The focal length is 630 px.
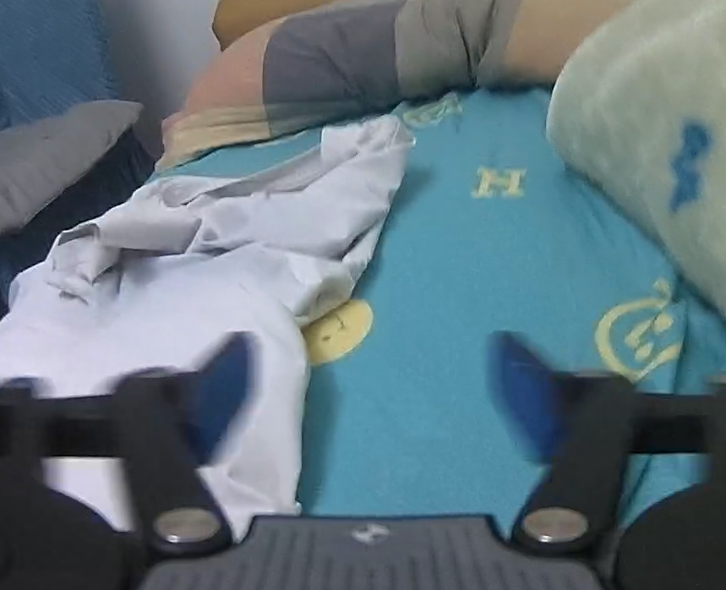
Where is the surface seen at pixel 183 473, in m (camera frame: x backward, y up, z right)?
(-0.070, -0.021, -0.021)

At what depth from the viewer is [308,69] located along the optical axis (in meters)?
0.69

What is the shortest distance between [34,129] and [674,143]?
3.529ft

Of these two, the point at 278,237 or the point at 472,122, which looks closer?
the point at 278,237

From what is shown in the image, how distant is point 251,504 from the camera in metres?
0.24

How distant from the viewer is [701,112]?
0.953 ft

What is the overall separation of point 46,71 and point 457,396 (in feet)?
3.63

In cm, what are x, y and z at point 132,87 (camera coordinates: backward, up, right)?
(-126.2, 44.2, -51.1)

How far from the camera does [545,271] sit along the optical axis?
37.7cm

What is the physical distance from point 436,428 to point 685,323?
137 mm

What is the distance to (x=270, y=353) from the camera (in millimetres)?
327

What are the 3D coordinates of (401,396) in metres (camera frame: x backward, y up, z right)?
(-0.316, -0.051, 0.019)

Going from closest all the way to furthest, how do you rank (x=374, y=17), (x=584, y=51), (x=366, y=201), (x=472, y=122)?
(x=584, y=51) < (x=366, y=201) < (x=472, y=122) < (x=374, y=17)

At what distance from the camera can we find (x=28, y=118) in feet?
3.70

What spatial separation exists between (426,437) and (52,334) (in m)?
0.29

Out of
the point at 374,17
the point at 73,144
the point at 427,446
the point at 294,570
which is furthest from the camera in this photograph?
the point at 73,144

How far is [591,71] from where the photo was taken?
0.39 m

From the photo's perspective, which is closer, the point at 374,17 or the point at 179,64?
the point at 374,17

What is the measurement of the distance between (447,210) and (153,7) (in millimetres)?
991

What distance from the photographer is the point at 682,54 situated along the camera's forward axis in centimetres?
30.6

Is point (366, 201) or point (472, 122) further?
point (472, 122)

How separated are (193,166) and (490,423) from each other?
0.53m

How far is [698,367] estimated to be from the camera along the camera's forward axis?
28.9 cm
